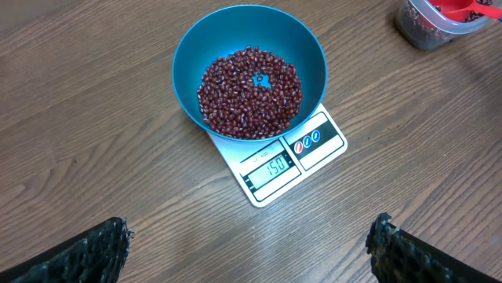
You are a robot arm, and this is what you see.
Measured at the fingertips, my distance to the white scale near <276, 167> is 238 millimeters.
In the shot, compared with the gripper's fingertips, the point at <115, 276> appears lower.
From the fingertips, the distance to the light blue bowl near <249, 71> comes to 273 millimeters.
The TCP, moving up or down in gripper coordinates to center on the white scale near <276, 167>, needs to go 102 millimeters down.
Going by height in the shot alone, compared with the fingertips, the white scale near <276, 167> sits higher.
